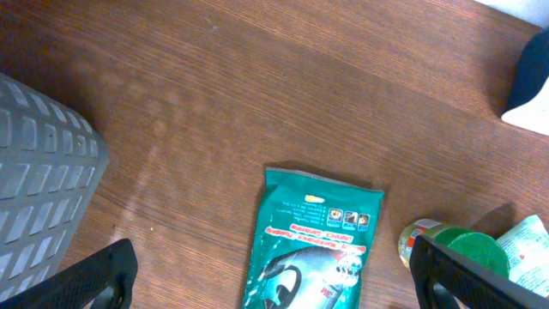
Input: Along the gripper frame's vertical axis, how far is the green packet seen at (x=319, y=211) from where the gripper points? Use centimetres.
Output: down 12.2cm
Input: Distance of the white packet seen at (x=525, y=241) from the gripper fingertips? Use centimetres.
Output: about 36.9cm
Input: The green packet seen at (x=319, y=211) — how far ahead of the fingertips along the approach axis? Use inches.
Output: about 7.2in
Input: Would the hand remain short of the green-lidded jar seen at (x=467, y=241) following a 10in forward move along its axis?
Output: no
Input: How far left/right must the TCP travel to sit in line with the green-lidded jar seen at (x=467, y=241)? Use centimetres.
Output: right 17.9cm
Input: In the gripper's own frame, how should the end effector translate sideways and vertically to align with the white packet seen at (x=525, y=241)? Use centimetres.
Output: right 28.7cm, then down 15.6cm
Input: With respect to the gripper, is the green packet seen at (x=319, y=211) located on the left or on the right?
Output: right
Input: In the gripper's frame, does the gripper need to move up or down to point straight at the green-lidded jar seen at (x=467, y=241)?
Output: down
